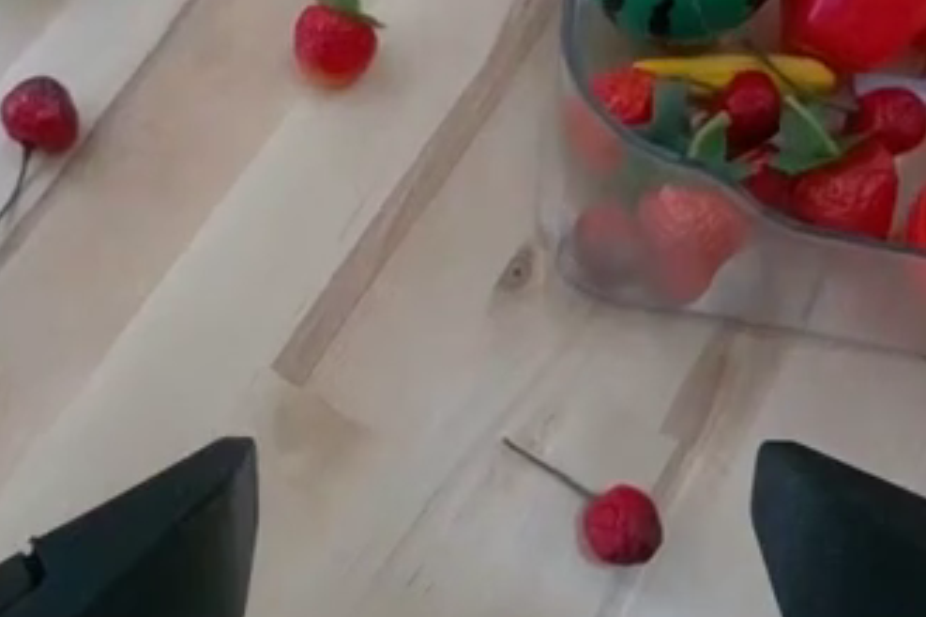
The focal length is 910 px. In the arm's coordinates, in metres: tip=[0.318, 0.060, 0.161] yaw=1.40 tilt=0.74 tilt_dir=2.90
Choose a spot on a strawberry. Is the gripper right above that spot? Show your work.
Strawberry: pixel (336, 29)
Spot straight below the gripper: (429, 597)
Offset right in the image ≈ -0.031 m
Offset up in the image ≈ 0.170 m
Image right, in the arm's axes = (cos(yaw), sin(yaw)) = (cos(1.40), sin(1.40)) = (0.170, 0.985)
Image up, in the arm's axes = (-sin(yaw), cos(yaw)) = (-0.985, 0.170)
Move = offset right × image right + offset up × image up = -0.031 × (0.170, 0.985) + 0.170 × (-0.985, 0.170) = (-0.173, -0.002) m
Target = tip + move = (0.318, 0.060) + (-0.173, -0.002) = (0.145, 0.058) m
Length of the move = √((-0.173)² + (-0.002)²) = 0.173 m
Lined up (within 0.02 m)? 0.173 ≥ 0.02, so no
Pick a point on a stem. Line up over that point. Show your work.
Stem: pixel (29, 150)
Spot straight below the gripper: (429, 597)
Offset right in the image ≈ -0.129 m
Offset up in the image ≈ 0.136 m
Image right, in the arm's axes = (cos(yaw), sin(yaw)) = (cos(1.40), sin(1.40)) = (0.170, 0.985)
Image up, in the arm's axes = (-sin(yaw), cos(yaw)) = (-0.985, 0.170)
Move = offset right × image right + offset up × image up = -0.129 × (0.170, 0.985) + 0.136 × (-0.985, 0.170) = (-0.156, -0.104) m
Target = tip + move = (0.318, 0.060) + (-0.156, -0.104) = (0.162, -0.044) m
Length of the move = √((-0.156)² + (-0.104)²) = 0.187 m
Already lined up (within 0.02 m)? 0.187 ≥ 0.02, so no
